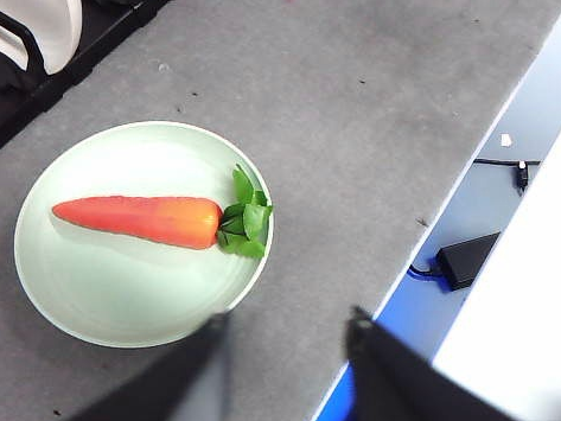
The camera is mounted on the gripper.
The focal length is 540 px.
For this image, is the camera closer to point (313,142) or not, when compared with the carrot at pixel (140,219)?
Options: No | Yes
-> No
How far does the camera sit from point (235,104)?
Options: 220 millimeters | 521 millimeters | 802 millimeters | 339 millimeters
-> 521 millimeters
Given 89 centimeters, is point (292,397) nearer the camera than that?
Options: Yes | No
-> Yes
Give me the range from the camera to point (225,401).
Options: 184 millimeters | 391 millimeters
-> 391 millimeters
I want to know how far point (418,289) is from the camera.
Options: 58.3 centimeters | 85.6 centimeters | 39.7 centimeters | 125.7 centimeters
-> 125.7 centimeters
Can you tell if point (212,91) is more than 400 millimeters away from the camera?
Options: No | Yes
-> Yes
